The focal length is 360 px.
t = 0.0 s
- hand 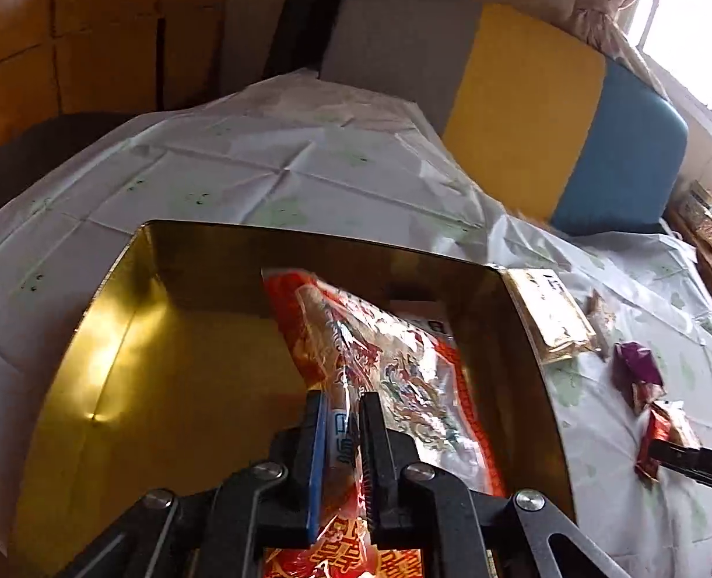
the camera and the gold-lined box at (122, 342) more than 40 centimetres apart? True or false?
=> false
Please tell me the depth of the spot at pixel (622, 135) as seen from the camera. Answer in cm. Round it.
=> approx. 72 centimetres
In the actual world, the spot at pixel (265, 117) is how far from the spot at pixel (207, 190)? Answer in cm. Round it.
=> approx. 24 centimetres
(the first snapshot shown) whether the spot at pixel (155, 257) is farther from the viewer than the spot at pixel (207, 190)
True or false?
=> false
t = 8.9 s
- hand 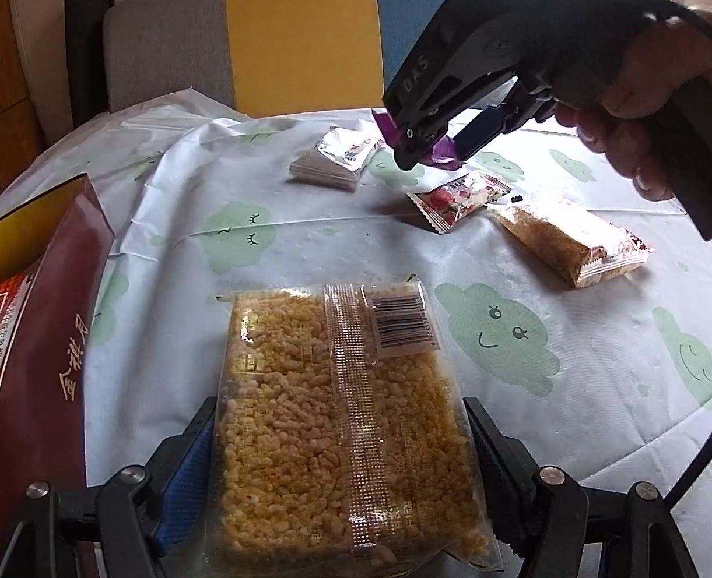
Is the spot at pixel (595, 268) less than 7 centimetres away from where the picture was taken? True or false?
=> false
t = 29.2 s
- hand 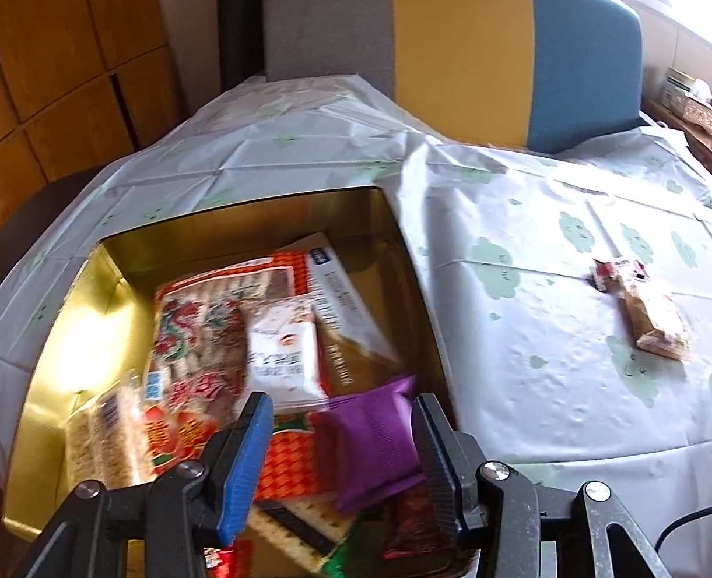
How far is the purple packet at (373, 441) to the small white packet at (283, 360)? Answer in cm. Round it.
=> approx. 7 centimetres
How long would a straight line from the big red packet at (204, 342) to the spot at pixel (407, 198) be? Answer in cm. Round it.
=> approx. 24 centimetres
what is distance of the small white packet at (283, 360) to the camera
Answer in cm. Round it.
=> approx. 20 centimetres
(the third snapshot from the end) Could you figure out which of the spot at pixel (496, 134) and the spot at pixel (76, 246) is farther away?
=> the spot at pixel (496, 134)
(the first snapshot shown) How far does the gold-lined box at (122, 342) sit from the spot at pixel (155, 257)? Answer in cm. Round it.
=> approx. 7 centimetres
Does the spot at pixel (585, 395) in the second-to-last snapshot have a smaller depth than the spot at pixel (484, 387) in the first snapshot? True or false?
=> true
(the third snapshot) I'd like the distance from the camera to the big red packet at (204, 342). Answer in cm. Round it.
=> approx. 23 centimetres
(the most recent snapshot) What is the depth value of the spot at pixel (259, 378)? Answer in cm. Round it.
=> approx. 18 centimetres
